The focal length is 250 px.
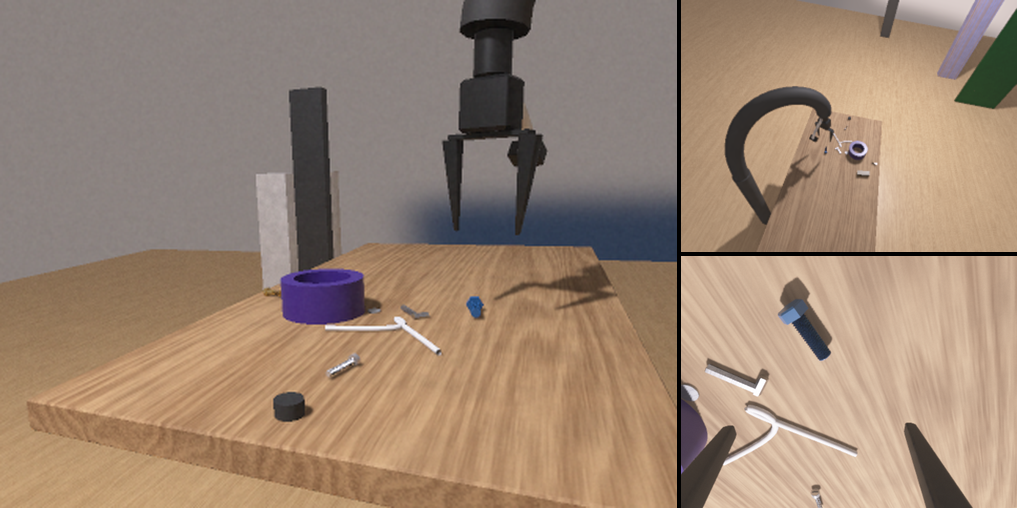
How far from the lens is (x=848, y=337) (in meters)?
0.202

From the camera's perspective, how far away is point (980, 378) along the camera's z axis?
0.227 metres

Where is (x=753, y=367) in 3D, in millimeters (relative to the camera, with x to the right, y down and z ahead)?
(-81, -12, 215)

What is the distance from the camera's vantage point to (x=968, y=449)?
0.281 meters

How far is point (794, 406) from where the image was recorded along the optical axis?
24.0 centimetres

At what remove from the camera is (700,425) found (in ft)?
0.798

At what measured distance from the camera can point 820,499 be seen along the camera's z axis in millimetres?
332

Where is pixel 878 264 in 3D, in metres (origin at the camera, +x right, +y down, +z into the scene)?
(0.019, -0.078, 0.173)

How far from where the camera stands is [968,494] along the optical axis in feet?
1.087

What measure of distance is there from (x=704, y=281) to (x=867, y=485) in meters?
0.272

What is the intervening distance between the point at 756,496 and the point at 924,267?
0.322 metres

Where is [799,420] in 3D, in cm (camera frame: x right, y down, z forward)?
(-4.9, 3.8, 25.0)

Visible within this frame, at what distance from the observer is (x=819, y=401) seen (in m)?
0.238

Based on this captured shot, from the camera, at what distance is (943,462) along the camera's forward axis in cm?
29.3
